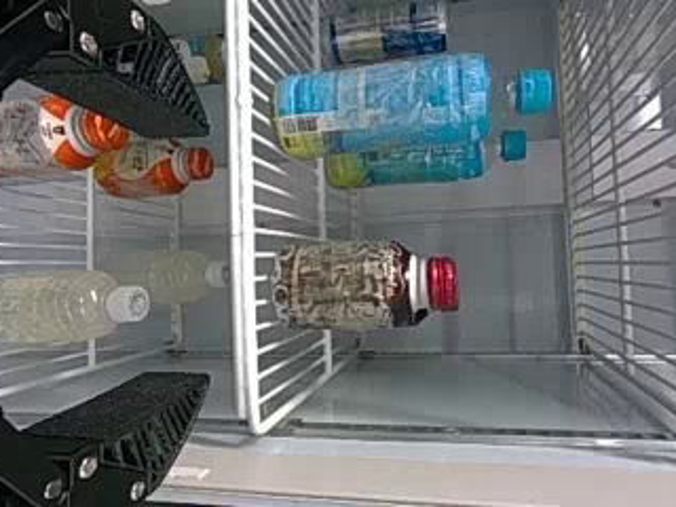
The estimated depth of the surface at column 358, row 243 from the camera is thirty-four centimetres.
The distance from the camera to the surface at column 13, row 440 is ten centimetres.
In camera coordinates, the surface at column 649, row 182 has a depth of fifty-three centimetres.
Along the camera's viewing axis, the surface at column 330, row 421 is thirty-five centimetres out.
The surface at column 501, row 334 appears at a camera distance of sixty centimetres.
The surface at column 17, row 309 sits forty centimetres from the camera.
Seen from the camera, the surface at column 620, row 241 lies at a depth of thirty-nine centimetres.
The direct distance between the surface at column 620, row 241 and the surface at column 358, row 243 works out to twenty-four centimetres.
